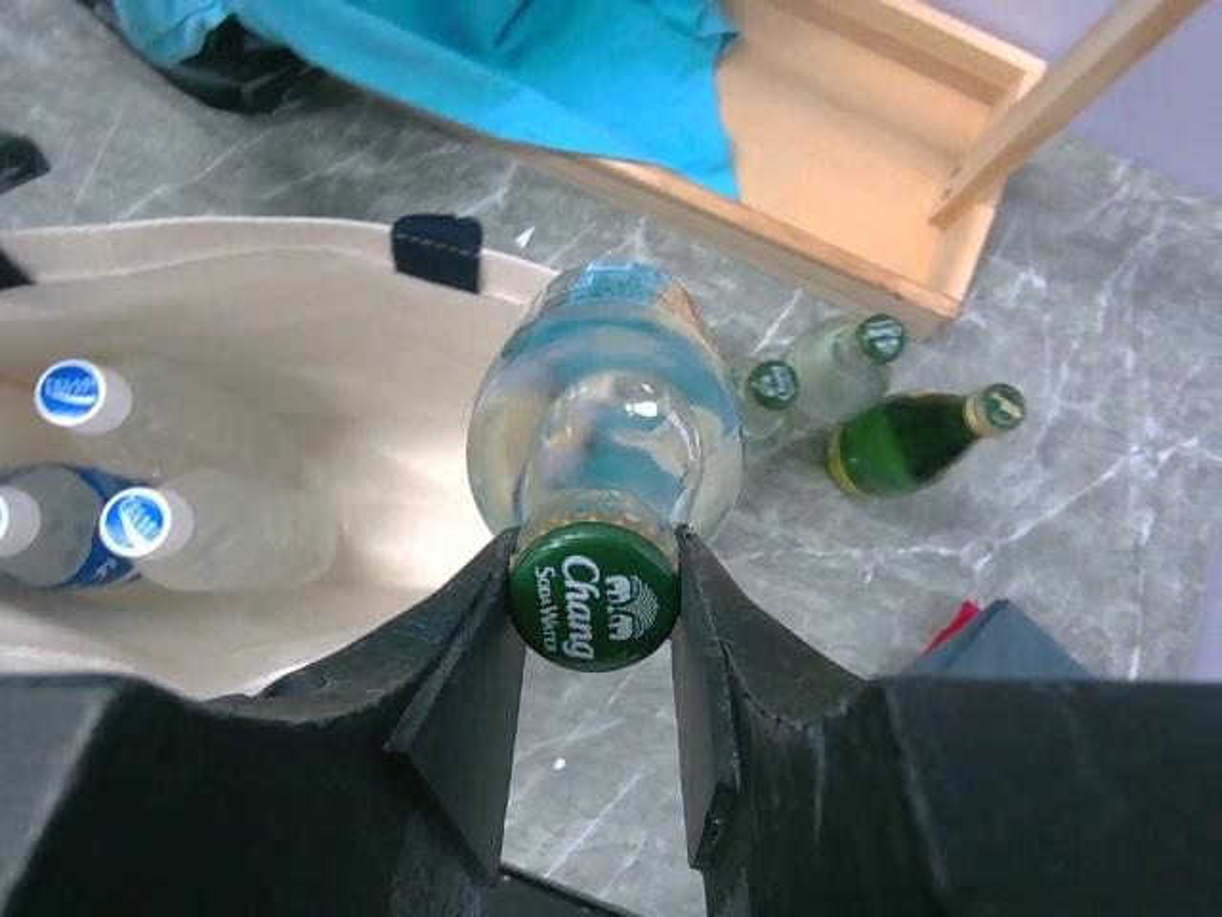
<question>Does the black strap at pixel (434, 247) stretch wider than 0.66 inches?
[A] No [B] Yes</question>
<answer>B</answer>
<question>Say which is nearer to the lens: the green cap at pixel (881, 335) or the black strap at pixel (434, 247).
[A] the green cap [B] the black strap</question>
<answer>B</answer>
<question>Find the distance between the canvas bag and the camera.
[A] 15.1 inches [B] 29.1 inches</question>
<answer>A</answer>
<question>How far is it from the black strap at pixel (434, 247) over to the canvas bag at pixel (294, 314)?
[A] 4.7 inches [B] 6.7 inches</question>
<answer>A</answer>
